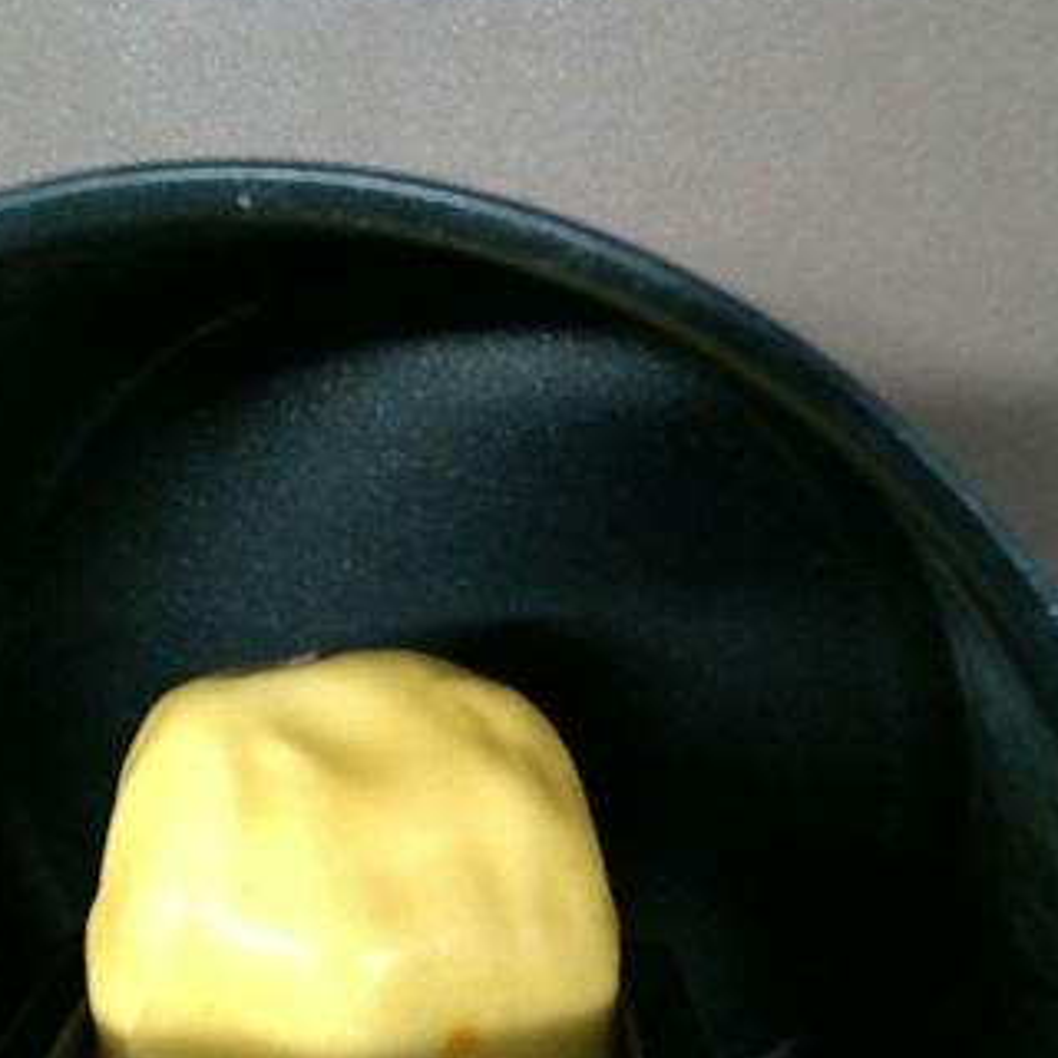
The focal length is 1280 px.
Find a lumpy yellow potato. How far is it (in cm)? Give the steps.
Pixel: (345, 1013)
Edges: (91, 1016), (618, 976)
Span in the image = sqrt((618 - 91)^2 + (1016 - 976)^2) = 529 px
Actual span ≈ 5.4 cm
Depth = focal length * actual span / span in the image = 1280 * 5.4 / 529 = 13.1 cm
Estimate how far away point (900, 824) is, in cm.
19.4
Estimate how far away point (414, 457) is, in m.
0.197
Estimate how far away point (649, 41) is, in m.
0.178
